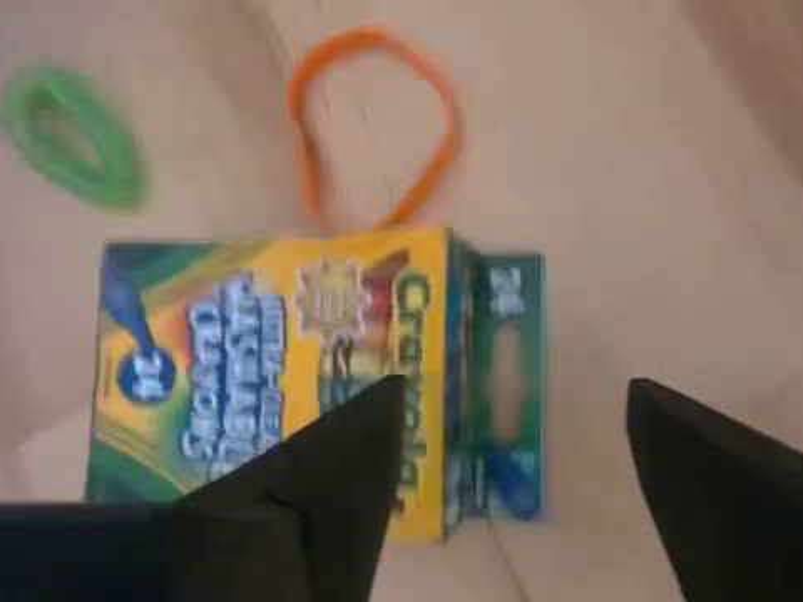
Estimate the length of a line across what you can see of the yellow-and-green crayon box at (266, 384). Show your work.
Physical size: about 9.7 cm
Endpoints: (96, 384), (465, 384)
Size in pixels = 465 - 96 = 369 px
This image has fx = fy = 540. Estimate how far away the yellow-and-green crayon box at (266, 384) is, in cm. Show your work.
Distance = focal length * physical size / size in pixels = 540 * 9.7 / 369 = 14.2 cm
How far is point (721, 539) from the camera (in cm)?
7.3
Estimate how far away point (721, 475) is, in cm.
7.2
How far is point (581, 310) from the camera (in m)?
0.144
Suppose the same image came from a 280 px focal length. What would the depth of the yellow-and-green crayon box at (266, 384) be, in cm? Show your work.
Distance = focal length * physical size / size in pixels = 280 * 9.7 / 369 = 7.4 cm
